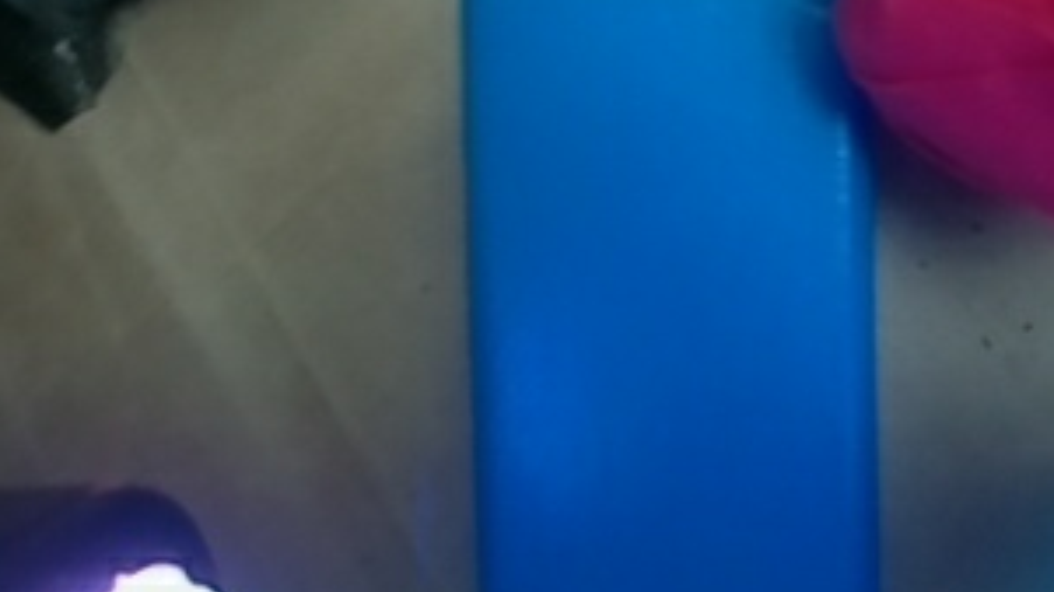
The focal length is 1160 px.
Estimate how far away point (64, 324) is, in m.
0.101
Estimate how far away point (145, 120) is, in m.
0.108
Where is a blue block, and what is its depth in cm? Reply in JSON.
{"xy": [663, 120], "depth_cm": 8.5}
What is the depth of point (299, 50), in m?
0.106
